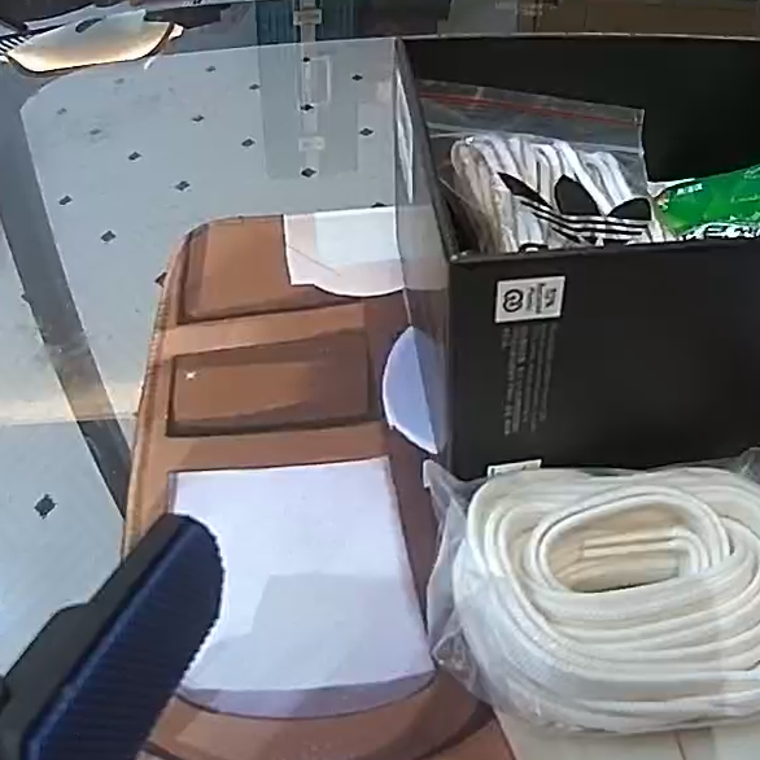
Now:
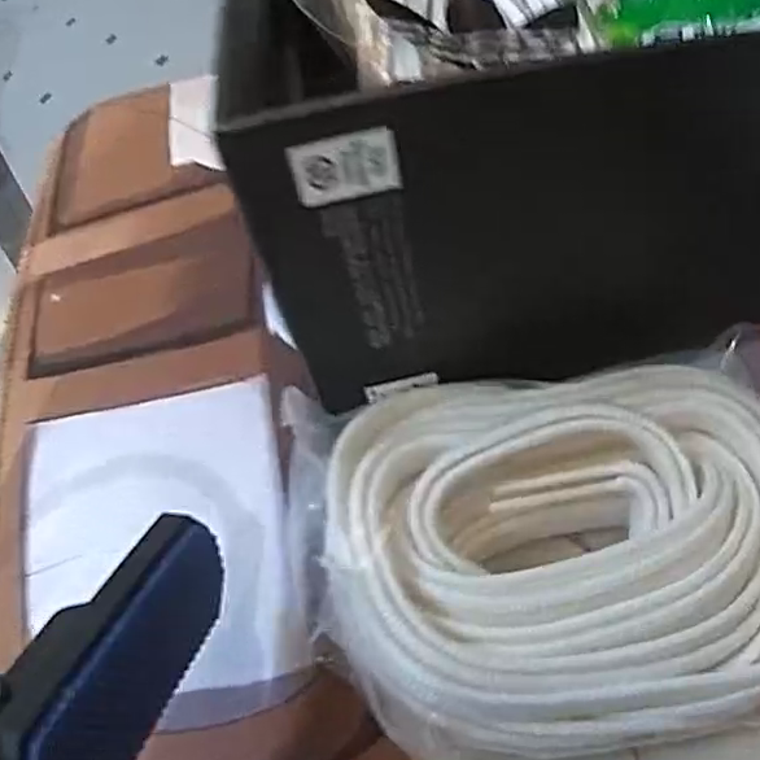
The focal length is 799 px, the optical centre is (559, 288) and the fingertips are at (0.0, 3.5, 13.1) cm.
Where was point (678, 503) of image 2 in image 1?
[716, 558]
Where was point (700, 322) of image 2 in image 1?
[727, 443]
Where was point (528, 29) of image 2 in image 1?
[613, 216]
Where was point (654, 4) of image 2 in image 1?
[697, 204]
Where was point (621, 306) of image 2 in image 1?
[677, 423]
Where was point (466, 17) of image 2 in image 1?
[566, 200]
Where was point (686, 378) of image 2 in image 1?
[720, 477]
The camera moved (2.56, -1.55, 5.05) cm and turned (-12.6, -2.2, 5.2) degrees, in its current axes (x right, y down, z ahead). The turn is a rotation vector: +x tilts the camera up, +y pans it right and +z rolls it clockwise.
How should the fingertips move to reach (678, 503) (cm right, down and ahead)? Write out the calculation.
Match in image 1: (716, 558)
Lens distortion: large, but it has little effect on this depth
With the camera's turn undone = (716, 558) rotated by (12.6, 2.2, -5.2) degrees = (755, 359)
Parallax in y = 359 - 503 = -144 px
Pixels from centre = 359 - 288 = 71 px
Depth = (focal length · move down - pixels from centre · move ahead) / parallax = (799 · (-1.55) - 71 · 5.05) / (-144) = (-1238.45 - 358.55) / (-144) = -1597 / (-144) = 11.1 cm
Right of the camera = (x - centre x) · depth / focal length = (678 - 559) · 11.1 / 799 = 1.7 cm
Down from the camera = (y - centre y) · depth / focal length = (503 - 288) · 11.1 / 799 = 3.0 cm
Offset = (right, down, depth) - fingertips = (1.7, 3.0, 11.1) - (0.0, 3.5, 13.1) = (1.7, -0.5, -2.0) cm
Is that point where the fingertips would close? yes
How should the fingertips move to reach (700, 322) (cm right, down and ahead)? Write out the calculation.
Match in image 1: (727, 443)
Lens distortion: small
With the camera's turn undone = (727, 443) rotated by (12.6, 2.2, -5.2) degrees = (762, 249)
Parallax in y = 249 - 322 = -73 px
Pixels from centre = 249 - 288 = -39 px
Depth = (focal length · move down - pixels from centre · move ahead) / parallax = (799 · (-1.55) - (-39) · 5.05) / (-73) = (-1238.45 - (-196.95)) / (-73) = -1041.5 / (-73) = 14.3 cm
Right of the camera = (x - centre x) · depth / focal length = (700 - 559) · 14.3 / 799 = 2.5 cm
Down from the camera = (y - centre y) · depth / focal length = (322 - 288) · 14.3 / 799 = 0.6 cm
Offset = (right, down, depth) - fingertips = (2.5, 0.6, 14.3) - (0.0, 3.5, 13.1) = (2.5, -2.9, 1.2) cm
Is that point where the fingertips would close? no
